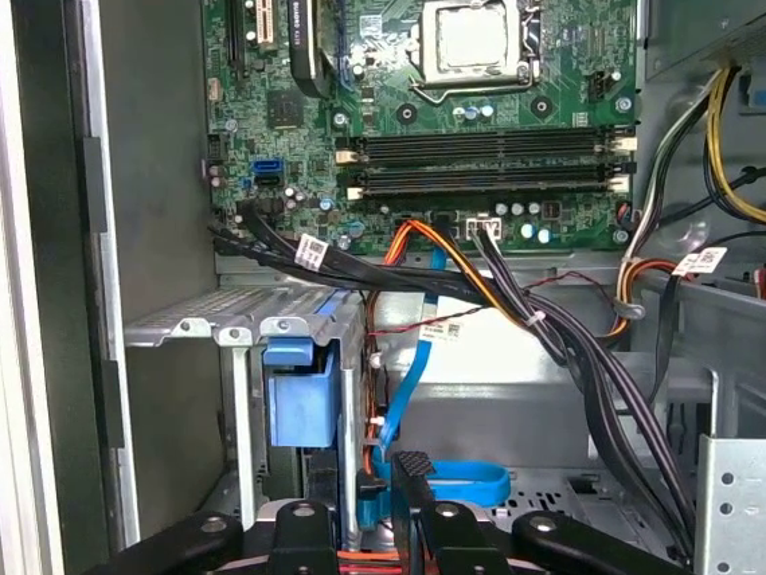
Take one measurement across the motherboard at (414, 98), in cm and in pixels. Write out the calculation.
Actual span ≈ 24.5 cm
Opposite edges: (207, 98), (636, 98)
Span in pixels = 636 - 207 = 429 px
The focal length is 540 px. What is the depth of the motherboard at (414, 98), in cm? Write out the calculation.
Distance from the camera = focal length * actual span / span in pixels = 540 * 24.5 / 429 = 30.8 cm
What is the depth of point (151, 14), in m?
0.249
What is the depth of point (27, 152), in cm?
17.4
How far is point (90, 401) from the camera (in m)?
0.181
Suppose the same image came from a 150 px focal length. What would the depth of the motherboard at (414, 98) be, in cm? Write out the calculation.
Distance from the camera = focal length * actual span / span in pixels = 150 * 24.5 / 429 = 8.6 cm
